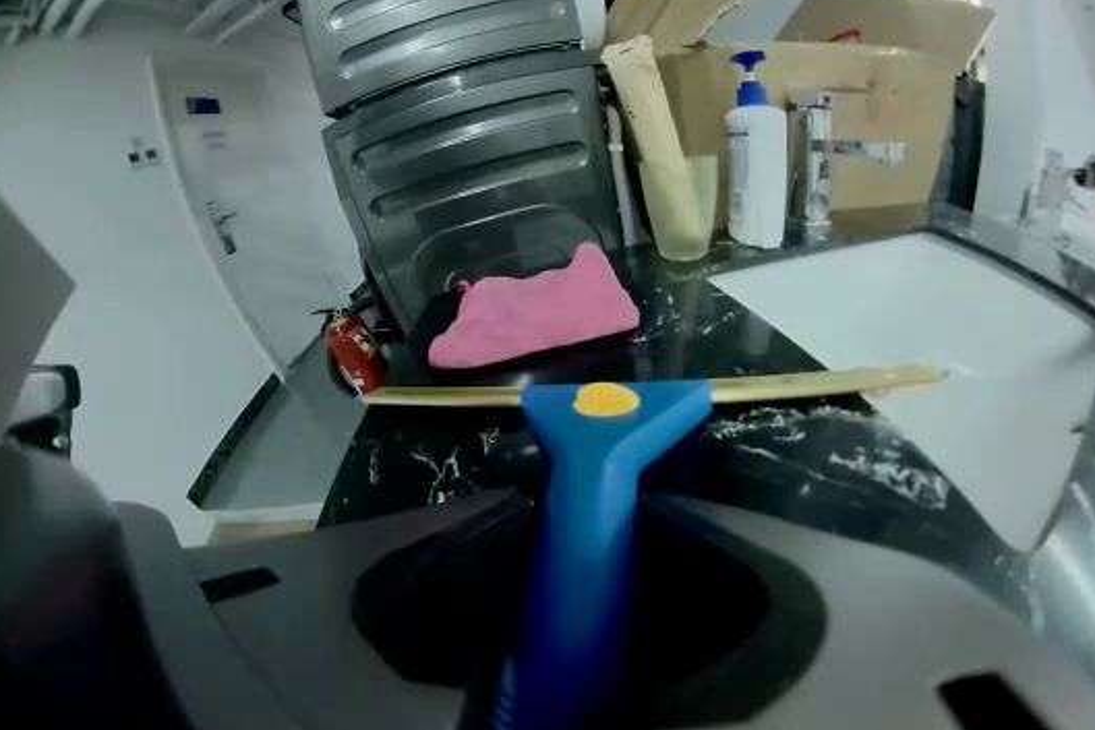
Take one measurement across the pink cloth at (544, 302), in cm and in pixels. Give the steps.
True size ~ 14.0 cm
Opposite edges: (449, 325), (620, 284)
Size in the image = sqrt((620 - 449)**2 + (325 - 284)**2) = 176 px
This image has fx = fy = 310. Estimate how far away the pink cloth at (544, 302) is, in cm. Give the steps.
Depth = focal length * true size / size in the image = 310 * 14.0 / 176 = 24.7 cm
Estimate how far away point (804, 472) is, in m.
0.103
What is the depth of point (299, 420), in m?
1.182
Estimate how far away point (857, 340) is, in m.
0.163
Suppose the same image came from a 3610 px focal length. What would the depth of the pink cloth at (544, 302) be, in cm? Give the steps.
Depth = focal length * true size / size in the image = 3610 * 14.0 / 176 = 287.2 cm
